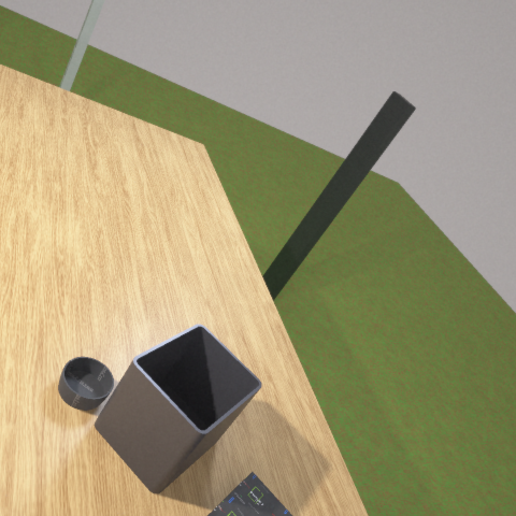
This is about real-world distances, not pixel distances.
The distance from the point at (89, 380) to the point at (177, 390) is 0.125 m.
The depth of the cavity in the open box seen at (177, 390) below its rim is 0.115 m.
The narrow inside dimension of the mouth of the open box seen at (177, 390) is 0.108 m.
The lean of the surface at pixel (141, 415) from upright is 0 deg.
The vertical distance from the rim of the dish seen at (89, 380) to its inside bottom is 0.023 m.
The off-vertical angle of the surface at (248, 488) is 90 deg.
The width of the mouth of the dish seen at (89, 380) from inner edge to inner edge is 0.062 m.
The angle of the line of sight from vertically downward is 64 deg.
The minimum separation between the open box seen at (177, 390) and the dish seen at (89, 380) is 0.010 m.
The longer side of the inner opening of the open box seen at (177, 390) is 0.132 m.
